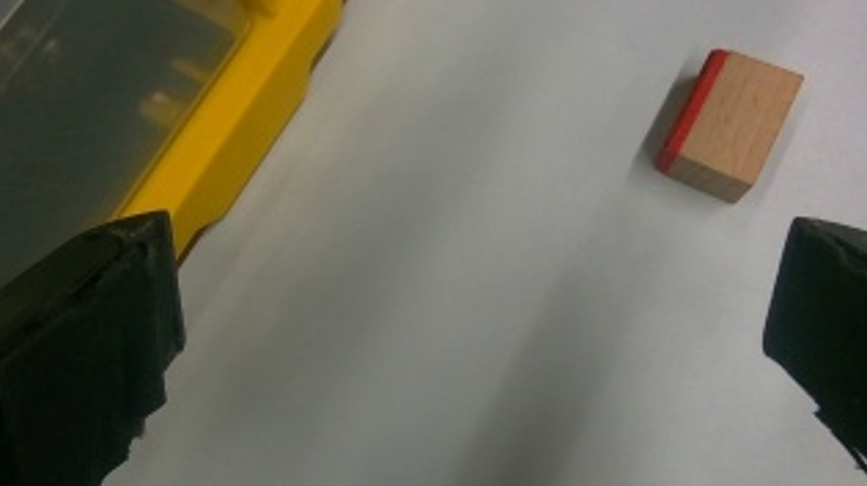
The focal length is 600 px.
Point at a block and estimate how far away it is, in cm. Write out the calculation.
Pixel: (731, 124)
Edge pixels: (694, 189), (758, 61)
Apparent size = sqrt((758 - 694)^2 + (189 - 61)^2) = 143 px
Actual size: about 3.8 cm
Depth = focal length * actual size / apparent size = 600 * 3.8 / 143 = 15.9 cm
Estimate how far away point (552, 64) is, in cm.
18.7
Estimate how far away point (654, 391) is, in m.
0.154
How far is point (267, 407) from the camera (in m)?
0.169
